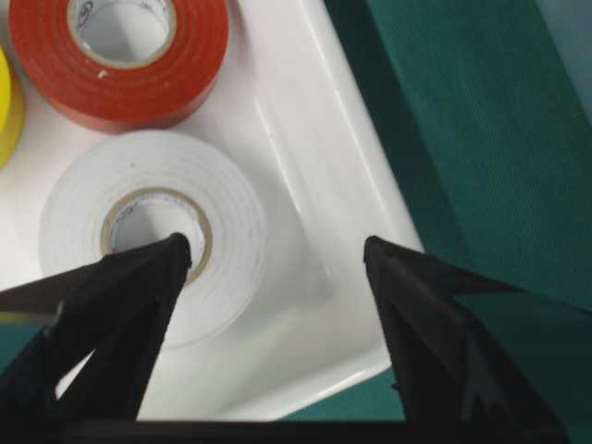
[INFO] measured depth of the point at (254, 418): 18.7 centimetres
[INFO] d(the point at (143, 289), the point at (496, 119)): 18.4 centimetres
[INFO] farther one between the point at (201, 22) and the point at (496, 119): the point at (496, 119)
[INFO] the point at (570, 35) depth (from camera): 26.5 centimetres
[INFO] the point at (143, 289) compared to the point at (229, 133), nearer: the point at (143, 289)
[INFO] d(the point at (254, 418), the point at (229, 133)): 10.6 centimetres
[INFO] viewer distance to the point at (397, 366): 12.9 centimetres
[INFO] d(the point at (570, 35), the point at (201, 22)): 16.4 centimetres
